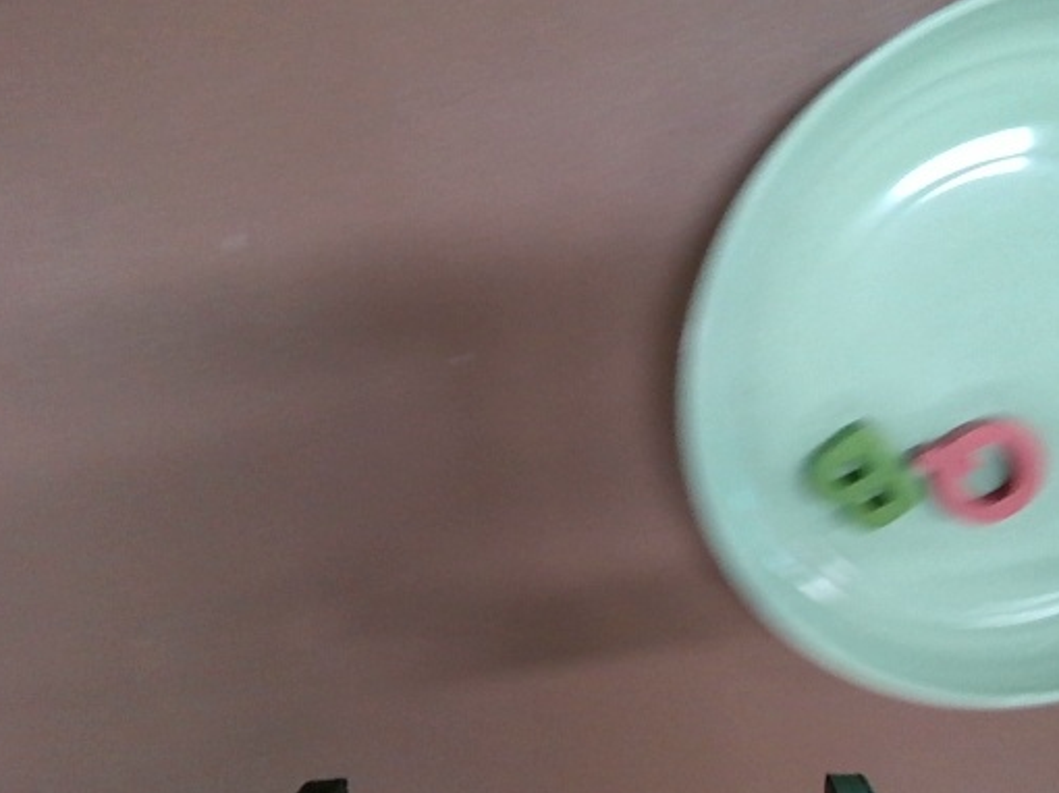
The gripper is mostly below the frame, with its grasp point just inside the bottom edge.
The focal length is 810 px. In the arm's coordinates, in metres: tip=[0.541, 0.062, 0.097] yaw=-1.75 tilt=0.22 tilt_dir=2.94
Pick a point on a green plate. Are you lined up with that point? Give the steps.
Green plate: pixel (1030, 219)
Spot straight below the gripper: (604, 577)
Error right in the picture: about 0.122 m
Error up in the picture: about 0.108 m
Picture right, in the arm's axes = (cos(yaw), sin(yaw)) = (cos(-1.75), sin(-1.75)) = (-0.178, -0.984)
Picture up, in the arm's axes = (-sin(yaw), cos(yaw)) = (0.984, -0.178)
Move = error right * picture right + error up * picture up = 0.122 * (-0.178, -0.984) + 0.108 * (0.984, -0.178) = (0.085, -0.139) m
Target = tip + move = (0.541, 0.062) + (0.085, -0.139) = (0.626, -0.077) m
Distance to move = sqrt(0.085^2 + (-0.139)^2) = 0.163 m
Lined up (within 0.02 m)? 0.163 >= 0.02, so no
